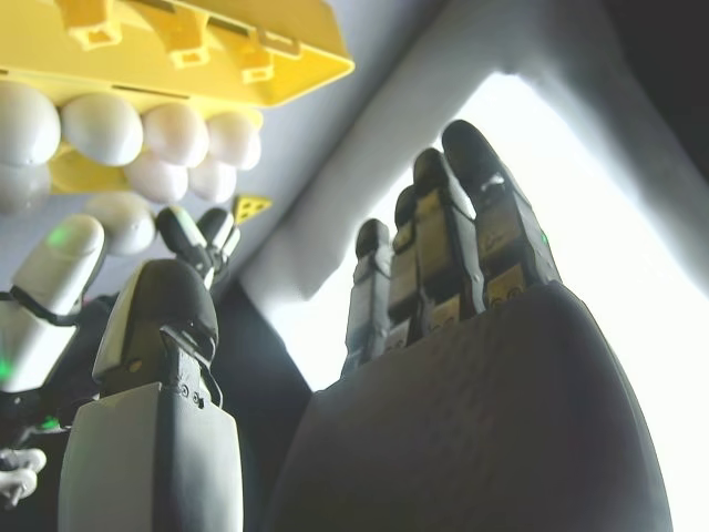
<question>Estimate the distance between the camera and the surface at (269, 36). Use inches.</question>
<answer>I'd say 6.5 in.</answer>
<question>Of the surface at (573, 115) and the surface at (418, 415), which one is farther from the camera?</question>
<answer>The surface at (573, 115) is the farther one.</answer>
<question>From where this photo was taken, how far away is the surface at (659, 211) (inches)?</question>
<answer>10.8 in or so.</answer>
<question>farther from camera: the surface at (243, 157) than the surface at (94, 79)? Return a boolean.</question>
<answer>true</answer>
<question>In this picture, how far from the camera is the surface at (650, 39) (inches)?</question>
<answer>It's about 10.9 in away.</answer>
